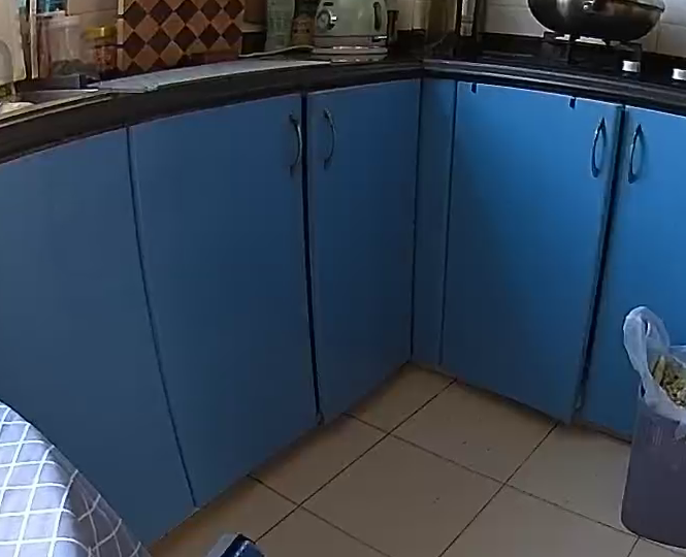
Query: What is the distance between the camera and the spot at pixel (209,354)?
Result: 110.1 cm
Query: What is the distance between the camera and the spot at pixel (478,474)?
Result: 126.0 cm
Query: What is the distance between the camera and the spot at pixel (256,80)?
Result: 103.1 cm
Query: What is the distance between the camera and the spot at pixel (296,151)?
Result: 113.7 cm
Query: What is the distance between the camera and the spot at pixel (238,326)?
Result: 114.4 cm
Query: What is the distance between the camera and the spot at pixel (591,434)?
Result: 134.6 cm
